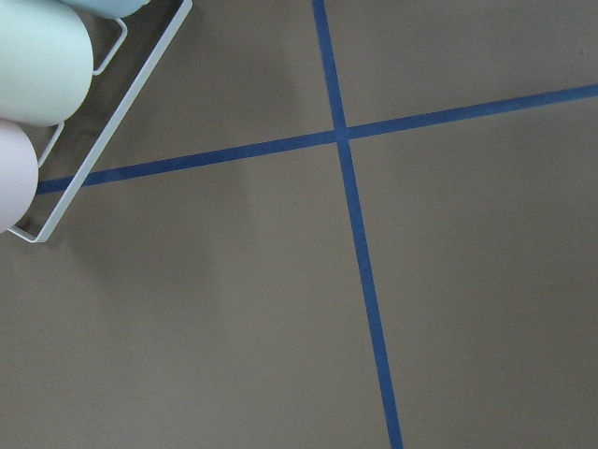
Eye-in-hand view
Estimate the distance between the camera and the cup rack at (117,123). 33.9 centimeters
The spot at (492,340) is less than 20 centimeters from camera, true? no
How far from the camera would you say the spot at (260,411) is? 34.1 centimeters
